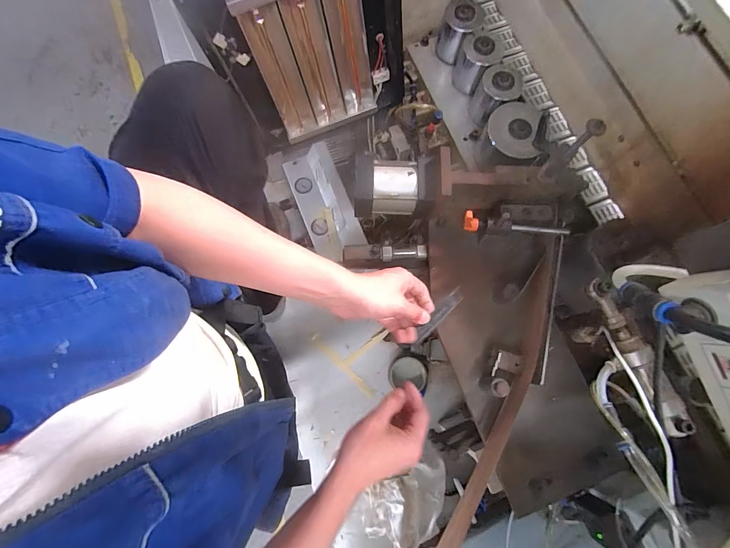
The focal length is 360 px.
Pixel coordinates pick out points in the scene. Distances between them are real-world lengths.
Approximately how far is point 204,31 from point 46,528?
58.1cm

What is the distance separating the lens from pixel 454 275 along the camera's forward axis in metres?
0.573

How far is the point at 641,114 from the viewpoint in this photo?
451mm

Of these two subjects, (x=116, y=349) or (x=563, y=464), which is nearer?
(x=116, y=349)

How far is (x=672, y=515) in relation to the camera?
33.2cm

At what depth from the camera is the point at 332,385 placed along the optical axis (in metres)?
0.842

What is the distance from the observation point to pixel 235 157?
19.40 inches

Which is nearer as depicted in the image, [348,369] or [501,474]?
[501,474]

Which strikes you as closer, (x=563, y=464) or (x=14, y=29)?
(x=563, y=464)

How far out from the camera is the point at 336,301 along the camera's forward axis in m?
0.433

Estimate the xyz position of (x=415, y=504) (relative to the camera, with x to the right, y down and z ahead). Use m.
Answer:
(0.104, 0.474, 0.731)

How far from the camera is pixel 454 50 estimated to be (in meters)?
0.638

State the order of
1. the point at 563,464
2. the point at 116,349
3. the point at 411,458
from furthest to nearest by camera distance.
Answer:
1. the point at 563,464
2. the point at 411,458
3. the point at 116,349

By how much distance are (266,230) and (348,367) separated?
0.533m

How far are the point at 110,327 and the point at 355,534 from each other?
790 mm

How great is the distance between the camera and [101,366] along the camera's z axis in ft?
0.703

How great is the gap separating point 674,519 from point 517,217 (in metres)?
0.379

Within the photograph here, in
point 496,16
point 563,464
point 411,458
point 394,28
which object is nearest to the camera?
point 411,458

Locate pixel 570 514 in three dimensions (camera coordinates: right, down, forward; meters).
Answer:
(0.367, 0.431, 0.636)

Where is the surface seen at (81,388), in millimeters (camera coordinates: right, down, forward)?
(-167, 67, 210)

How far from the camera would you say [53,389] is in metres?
0.194

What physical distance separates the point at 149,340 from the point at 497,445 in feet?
1.437
